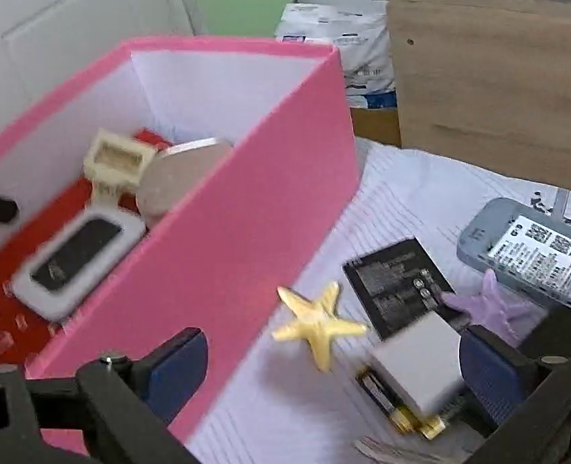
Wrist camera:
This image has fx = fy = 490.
how far away is the black flat battery at (397,285) from pixel (212,447)
In metres, please. Tell me briefly.
That's roughly 0.127 m.

Depth of the yellow starfish at (320,326) from the viewer in metres? Tell me briefly.
Around 0.252 m.

I want to know how far the lilac starfish at (498,306) is from the white label at (538,255). In metres, please. Tell me briefly.
~0.045 m

